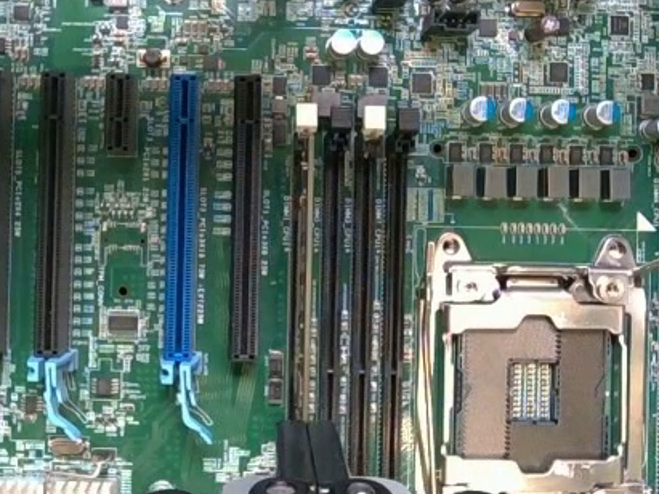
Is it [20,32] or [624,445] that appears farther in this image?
[624,445]

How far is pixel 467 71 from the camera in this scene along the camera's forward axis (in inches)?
8.49

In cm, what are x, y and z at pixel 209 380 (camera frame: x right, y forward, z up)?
(-4.0, 21.0, -4.4)

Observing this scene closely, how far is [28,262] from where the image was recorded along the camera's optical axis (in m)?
0.20

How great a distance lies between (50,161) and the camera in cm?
19.4

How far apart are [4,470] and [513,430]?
0.557ft

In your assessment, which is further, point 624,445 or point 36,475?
point 624,445

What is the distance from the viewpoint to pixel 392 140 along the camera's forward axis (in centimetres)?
20.5

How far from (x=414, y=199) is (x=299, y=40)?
66mm

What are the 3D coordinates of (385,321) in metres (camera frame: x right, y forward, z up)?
(0.018, 0.214, -0.024)

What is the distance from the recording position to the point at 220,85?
0.672ft

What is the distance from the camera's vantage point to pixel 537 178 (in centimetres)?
21.7

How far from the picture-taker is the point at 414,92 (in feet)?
0.70

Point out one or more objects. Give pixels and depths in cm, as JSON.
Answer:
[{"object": "open processor socket", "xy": [536, 372], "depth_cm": 22.2}]

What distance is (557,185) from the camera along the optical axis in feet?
0.71

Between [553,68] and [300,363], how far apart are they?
13.1 cm

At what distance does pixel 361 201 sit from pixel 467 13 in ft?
0.23
